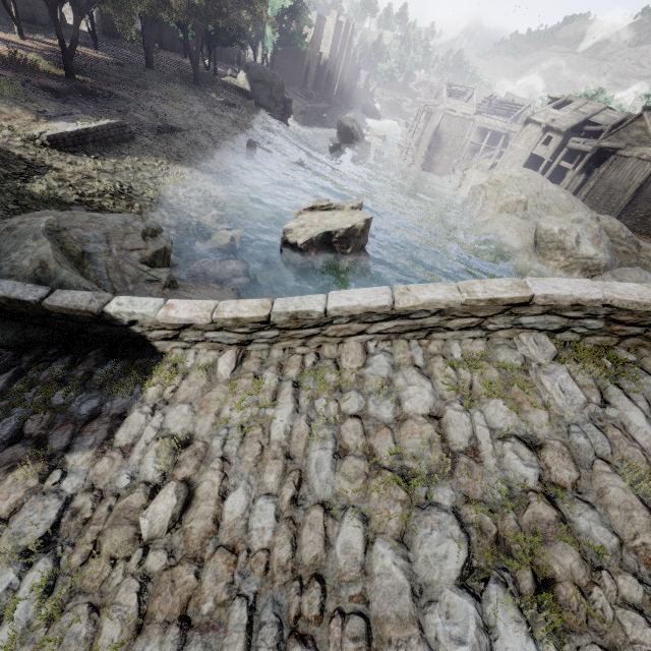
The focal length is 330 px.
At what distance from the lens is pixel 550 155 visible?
119 feet

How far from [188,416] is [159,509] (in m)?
0.99

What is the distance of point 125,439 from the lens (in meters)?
3.39

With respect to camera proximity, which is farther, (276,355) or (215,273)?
(215,273)

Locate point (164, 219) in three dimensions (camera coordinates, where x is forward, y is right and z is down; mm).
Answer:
(10109, -5007, -3301)

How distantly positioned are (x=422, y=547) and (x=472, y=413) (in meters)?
1.31

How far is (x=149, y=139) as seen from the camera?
13.7 m

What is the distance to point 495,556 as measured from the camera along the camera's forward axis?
2268 mm

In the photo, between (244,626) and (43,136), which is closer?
(244,626)

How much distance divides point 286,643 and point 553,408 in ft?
9.55

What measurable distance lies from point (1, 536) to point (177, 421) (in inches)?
61.0

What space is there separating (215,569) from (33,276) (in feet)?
15.2

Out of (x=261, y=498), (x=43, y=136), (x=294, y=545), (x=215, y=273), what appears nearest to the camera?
(x=294, y=545)

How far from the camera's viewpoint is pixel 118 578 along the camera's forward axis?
249 cm

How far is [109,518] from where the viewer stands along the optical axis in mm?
2814

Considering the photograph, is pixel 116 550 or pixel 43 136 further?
pixel 43 136

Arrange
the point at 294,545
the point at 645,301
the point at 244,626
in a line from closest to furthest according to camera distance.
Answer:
the point at 244,626, the point at 294,545, the point at 645,301

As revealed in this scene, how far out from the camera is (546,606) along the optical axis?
6.70 ft

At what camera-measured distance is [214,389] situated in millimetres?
3879

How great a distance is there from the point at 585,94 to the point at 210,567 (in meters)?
70.1

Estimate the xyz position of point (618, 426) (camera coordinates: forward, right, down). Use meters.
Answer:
(2.96, 2.67, 0.92)

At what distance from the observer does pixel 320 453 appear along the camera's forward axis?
304 centimetres

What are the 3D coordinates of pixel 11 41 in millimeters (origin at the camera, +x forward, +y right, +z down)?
(18906, -18227, -16513)
